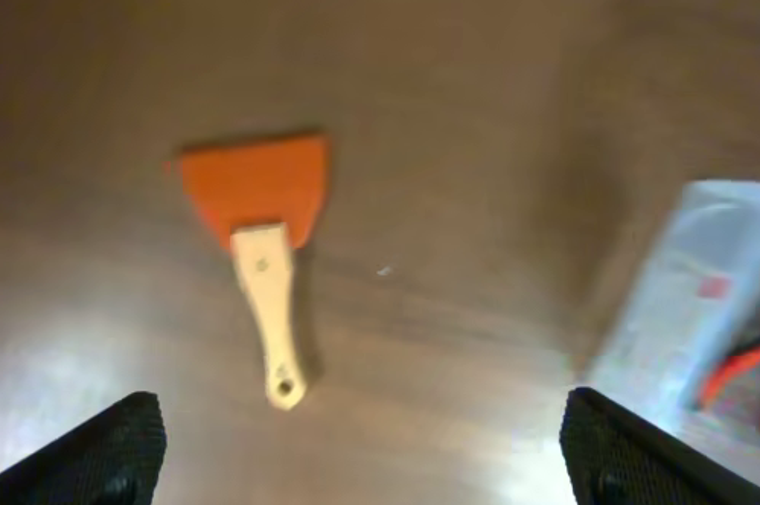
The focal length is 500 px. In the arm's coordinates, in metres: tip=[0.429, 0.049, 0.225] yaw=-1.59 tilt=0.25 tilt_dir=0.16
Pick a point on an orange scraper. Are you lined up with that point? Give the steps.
Orange scraper: pixel (252, 181)
Where the gripper would land: (381, 219)
Gap right in the image ≈ -0.083 m
Gap up in the image ≈ 0.024 m
Image right, in the arm's axes = (cos(yaw), sin(yaw)) = (cos(-1.59), sin(-1.59)) = (-0.019, -1.000)
Image up, in the arm's axes = (-sin(yaw), cos(yaw)) = (1.000, -0.019)
Move = gap right * image right + gap up * image up = -0.083 * (-0.019, -1.000) + 0.024 * (1.000, -0.019) = (0.026, 0.083) m
Target = tip + move = (0.429, 0.049) + (0.026, 0.083) = (0.455, 0.132) m
Distance to move = sqrt(0.026^2 + 0.083^2) = 0.087 m
Lined up (within 0.02 m)? 0.087 >= 0.02, so no
